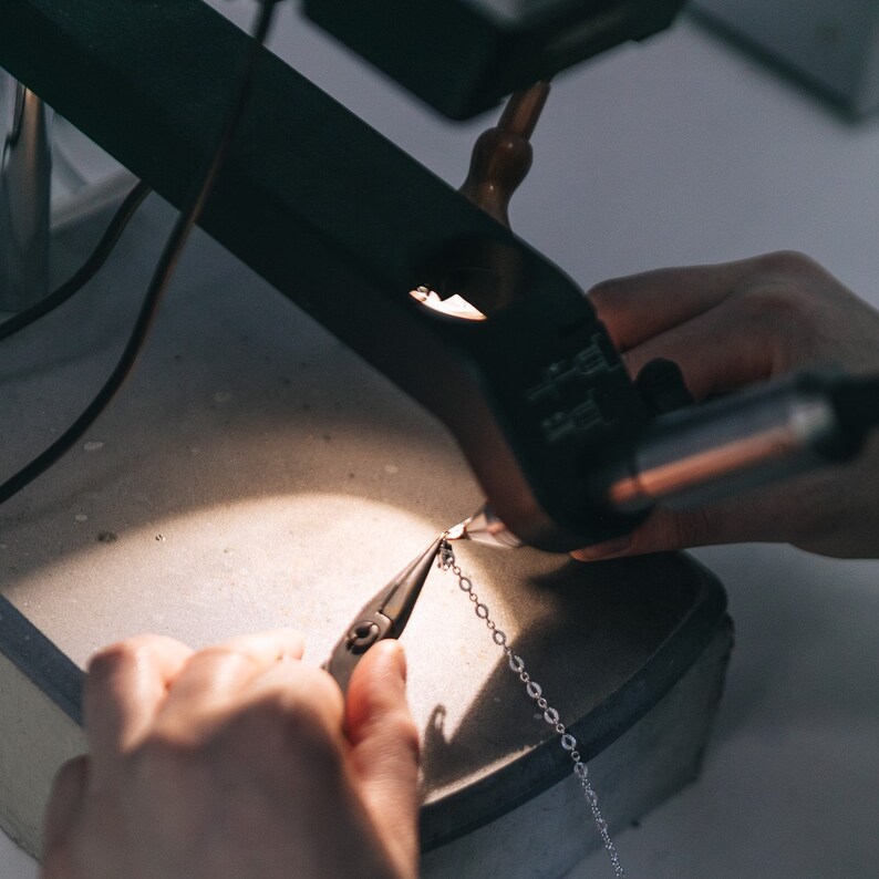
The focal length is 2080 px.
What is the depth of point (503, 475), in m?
0.504
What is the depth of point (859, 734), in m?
0.647
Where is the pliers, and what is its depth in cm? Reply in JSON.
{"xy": [381, 616], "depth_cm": 57.6}
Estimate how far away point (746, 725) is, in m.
0.654
